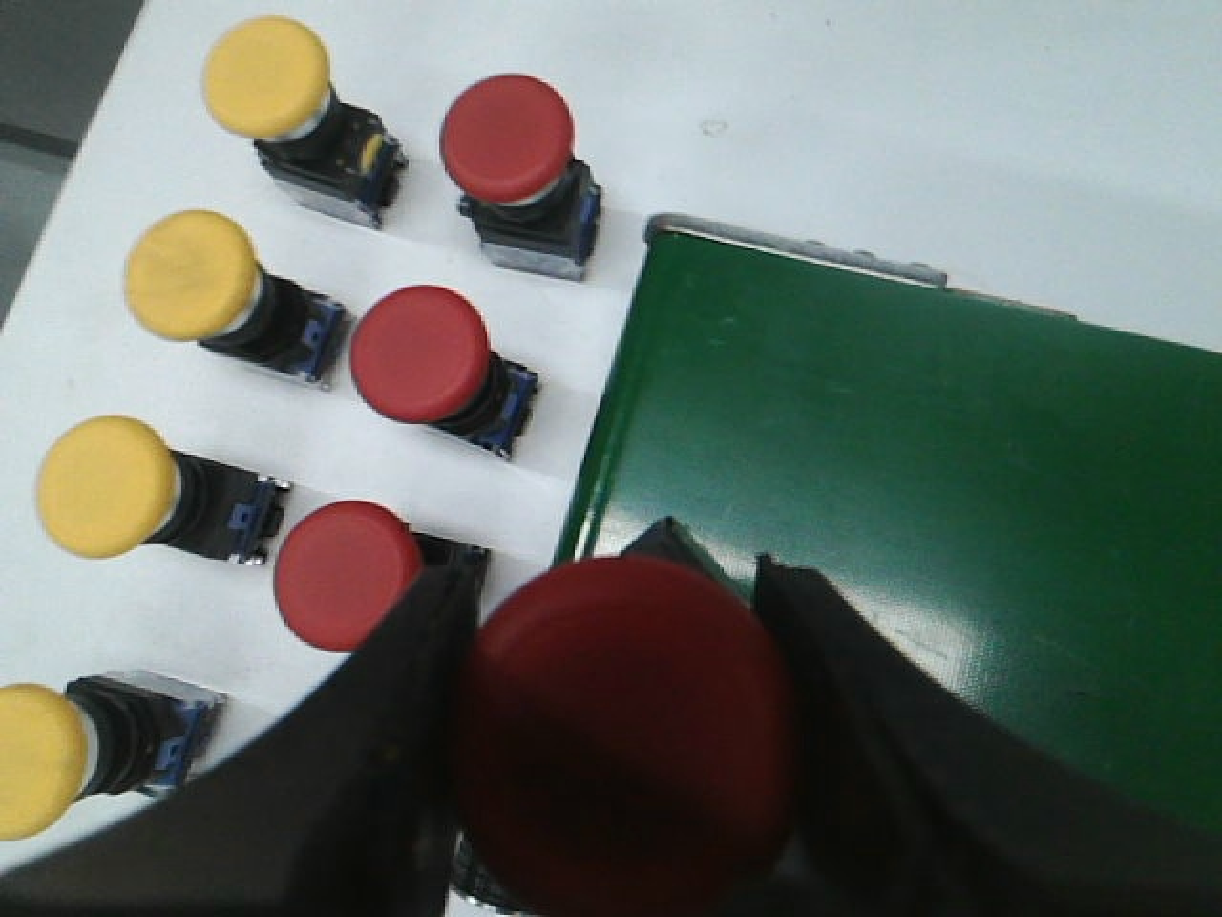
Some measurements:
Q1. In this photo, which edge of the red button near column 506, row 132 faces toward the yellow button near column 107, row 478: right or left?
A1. Left.

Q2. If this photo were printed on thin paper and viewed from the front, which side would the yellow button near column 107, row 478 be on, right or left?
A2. Left.

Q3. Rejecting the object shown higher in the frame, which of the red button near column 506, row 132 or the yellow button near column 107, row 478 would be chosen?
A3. The yellow button.

